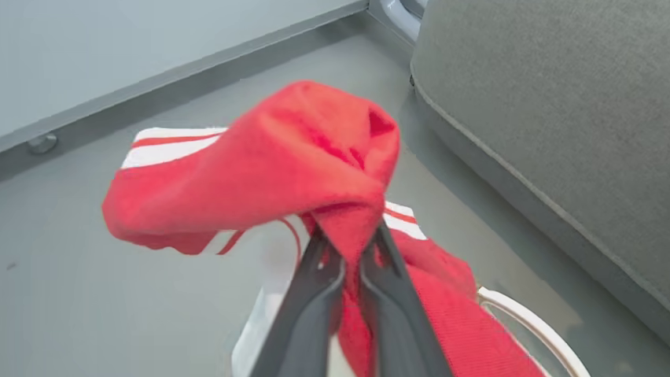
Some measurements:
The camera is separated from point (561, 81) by 13.3 inches.
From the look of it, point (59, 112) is 20.0 inches from the camera.
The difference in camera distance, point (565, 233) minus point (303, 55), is -12.2 inches.
